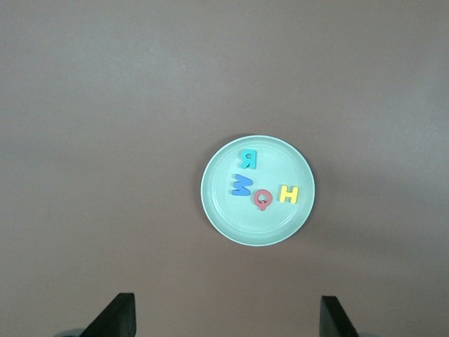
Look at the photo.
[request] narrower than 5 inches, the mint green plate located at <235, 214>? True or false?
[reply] false
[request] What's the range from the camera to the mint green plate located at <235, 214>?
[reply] 23.0 inches
